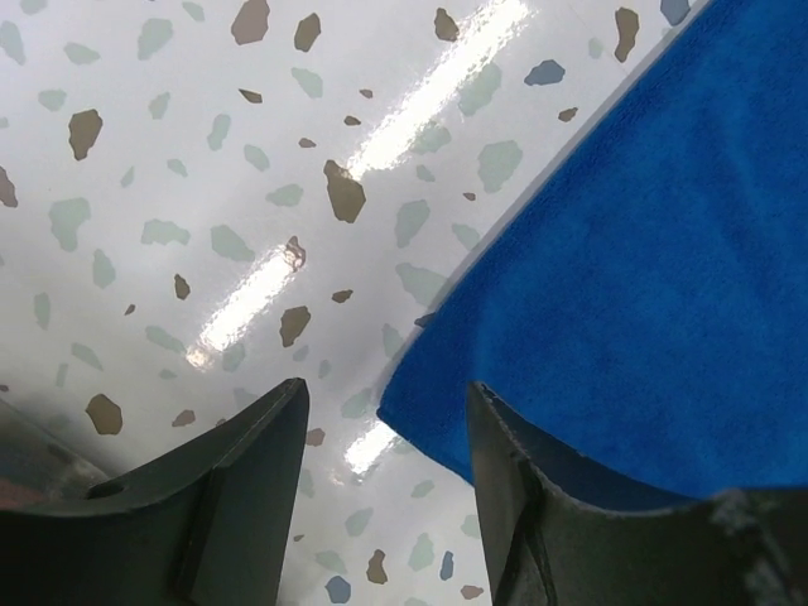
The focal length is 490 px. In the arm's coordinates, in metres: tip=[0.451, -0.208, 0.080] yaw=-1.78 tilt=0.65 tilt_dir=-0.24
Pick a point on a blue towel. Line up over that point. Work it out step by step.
Blue towel: pixel (633, 314)
Going straight down, the gripper lands at: (387, 335)
Error right in the picture: about 0.106 m
Error up in the picture: about 0.009 m
Picture right, in the arm's axes = (cos(yaw), sin(yaw)) = (cos(-1.78), sin(-1.78)) = (-0.208, -0.978)
Picture up, in the arm's axes = (-sin(yaw), cos(yaw)) = (0.978, -0.208)
Move = error right * picture right + error up * picture up = 0.106 * (-0.208, -0.978) + 0.009 * (0.978, -0.208) = (-0.013, -0.106) m
Target = tip + move = (0.451, -0.208) + (-0.013, -0.106) = (0.438, -0.314) m
Length of the move = sqrt((-0.013)^2 + (-0.106)^2) = 0.107 m
Lined up before moving (within 0.02 m)? 0.107 >= 0.02, so no
